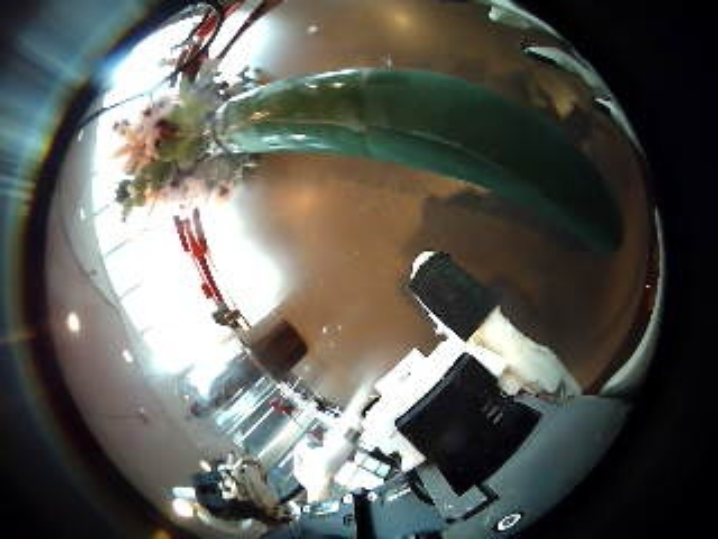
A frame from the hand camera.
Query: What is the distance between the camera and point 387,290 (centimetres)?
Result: ~14.1 cm
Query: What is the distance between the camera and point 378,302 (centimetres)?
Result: ~15.3 cm
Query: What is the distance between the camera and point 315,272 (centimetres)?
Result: ~18.4 cm
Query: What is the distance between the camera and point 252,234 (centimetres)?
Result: ~23.3 cm
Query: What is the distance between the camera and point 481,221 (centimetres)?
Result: ~8.1 cm
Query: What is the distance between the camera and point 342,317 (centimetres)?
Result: ~19.4 cm
